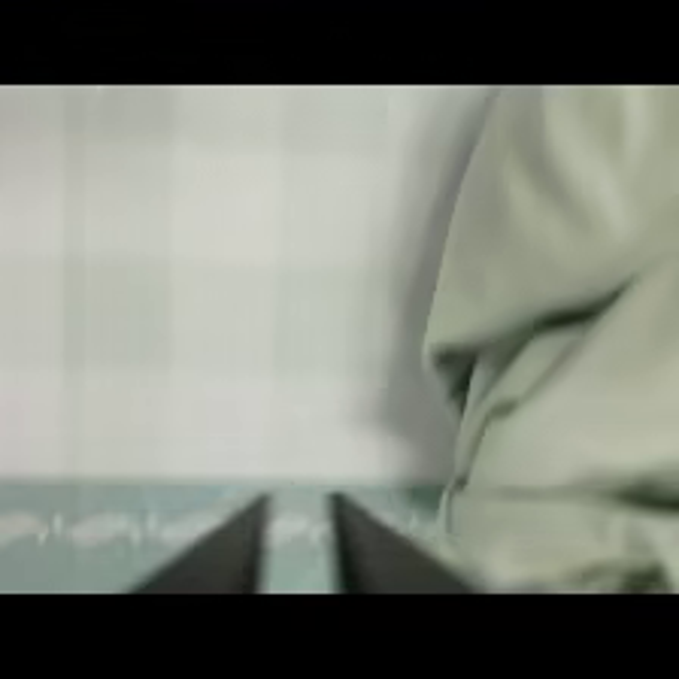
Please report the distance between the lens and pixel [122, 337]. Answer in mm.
280
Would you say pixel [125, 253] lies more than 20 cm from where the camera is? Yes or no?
Yes
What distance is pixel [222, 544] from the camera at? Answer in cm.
15.5
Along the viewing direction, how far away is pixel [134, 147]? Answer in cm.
27.3
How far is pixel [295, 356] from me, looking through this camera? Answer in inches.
11.4
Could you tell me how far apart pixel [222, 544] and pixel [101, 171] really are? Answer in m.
0.176
